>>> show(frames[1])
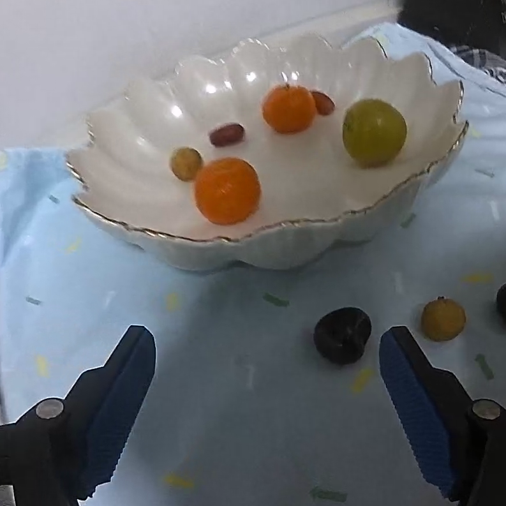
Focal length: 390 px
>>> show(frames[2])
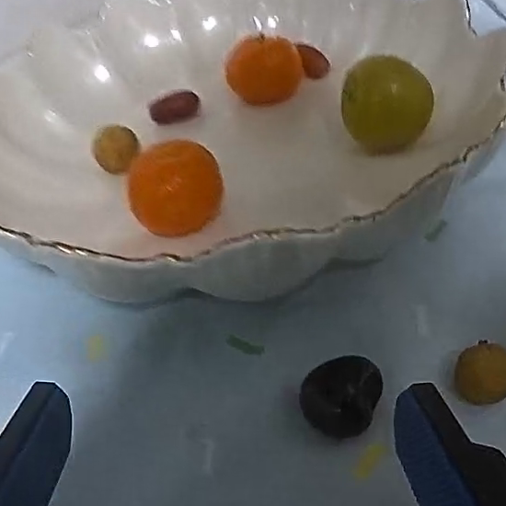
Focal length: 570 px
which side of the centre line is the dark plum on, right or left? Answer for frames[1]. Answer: Right
